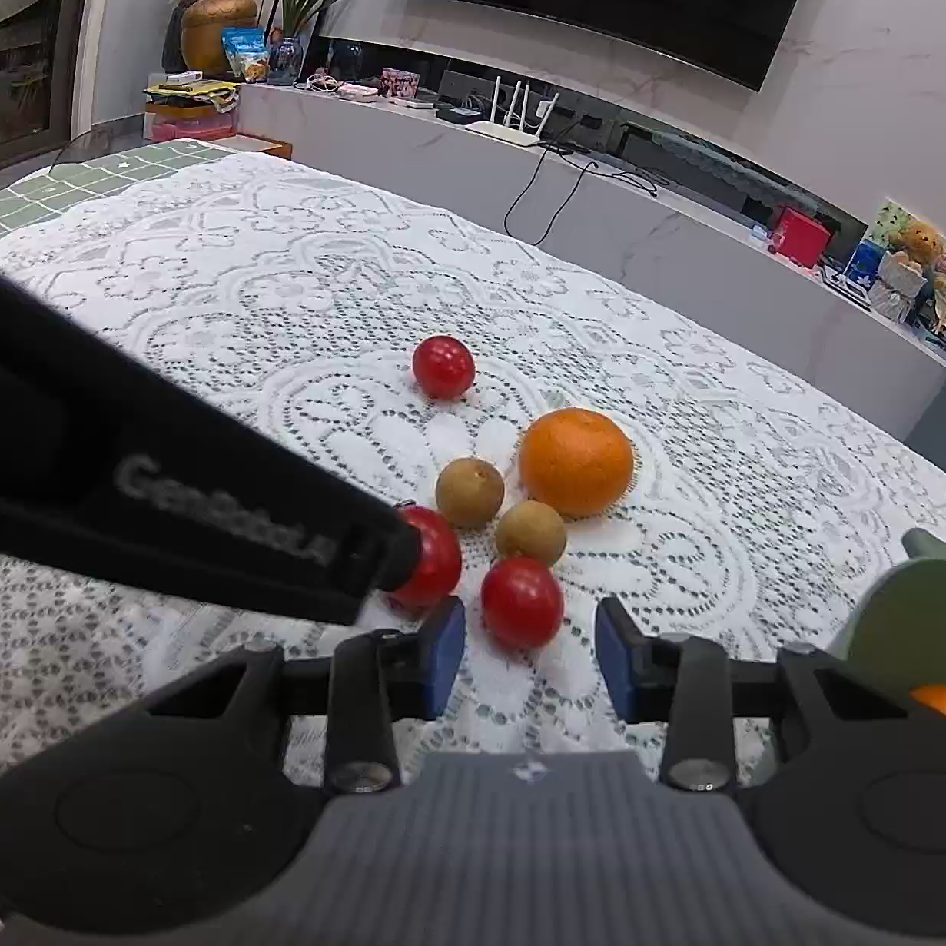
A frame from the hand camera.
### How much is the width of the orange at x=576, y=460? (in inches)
approximately 1.8 in

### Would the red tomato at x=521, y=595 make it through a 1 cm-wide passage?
nope

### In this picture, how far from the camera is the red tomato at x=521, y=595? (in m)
approximately 0.180 m

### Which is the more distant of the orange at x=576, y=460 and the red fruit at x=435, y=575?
the orange

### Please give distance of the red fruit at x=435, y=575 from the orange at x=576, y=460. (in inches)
approximately 3.0 in

